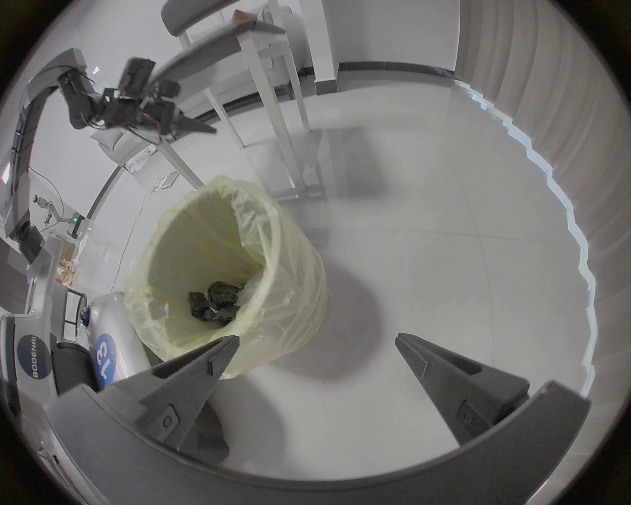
The point at <246, 267> to the point at <306, 294>, how far, in m?
=> 0.215m
what depth is the point at <306, 294> at
Report lengths in m.
=> 0.184m
What's the z-distance of the point at <431, 268> from the camera, in m?
=> 0.339m
So how far is the point at <334, 242> from the point at <431, 268>, in m?
=> 0.235m
How far off is the point at <433, 312> from the point at <444, 300>, in m?
=> 0.036m
How far away does the point at <433, 312> sit from the point where this was shot, in m?
=> 0.303m
